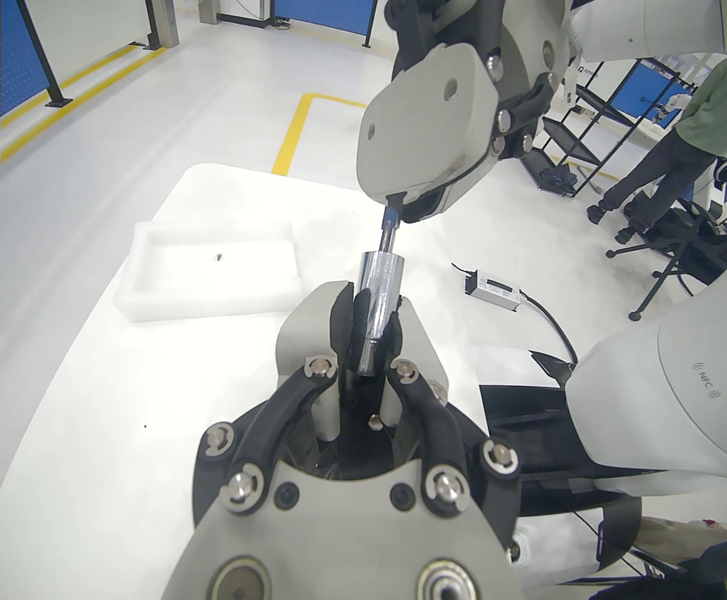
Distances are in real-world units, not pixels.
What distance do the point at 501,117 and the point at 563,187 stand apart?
3.004 metres

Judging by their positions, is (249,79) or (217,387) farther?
(249,79)

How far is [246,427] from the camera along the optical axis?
7.5 cm

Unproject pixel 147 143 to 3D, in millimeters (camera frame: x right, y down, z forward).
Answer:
(-1265, -1024, 1639)

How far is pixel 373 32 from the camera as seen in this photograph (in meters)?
3.785

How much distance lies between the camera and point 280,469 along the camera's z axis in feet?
0.207

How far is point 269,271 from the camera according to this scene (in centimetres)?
46.1

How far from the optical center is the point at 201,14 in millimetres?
3295

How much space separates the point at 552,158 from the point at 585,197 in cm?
61.9

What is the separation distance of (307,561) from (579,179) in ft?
12.154

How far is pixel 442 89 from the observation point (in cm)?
7.6

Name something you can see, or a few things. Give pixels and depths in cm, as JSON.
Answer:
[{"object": "white foam tray", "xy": [209, 273], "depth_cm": 43.5}, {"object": "small grey power box", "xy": [493, 289], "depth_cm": 138.8}]

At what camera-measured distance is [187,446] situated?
12.31 inches

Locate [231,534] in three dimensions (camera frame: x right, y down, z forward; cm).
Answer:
(-2.3, 4.5, 5.1)

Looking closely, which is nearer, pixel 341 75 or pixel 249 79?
pixel 249 79

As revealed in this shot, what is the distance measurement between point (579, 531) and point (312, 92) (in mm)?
3336

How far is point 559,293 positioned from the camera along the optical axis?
1590 mm

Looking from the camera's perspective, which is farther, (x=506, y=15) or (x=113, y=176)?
(x=113, y=176)
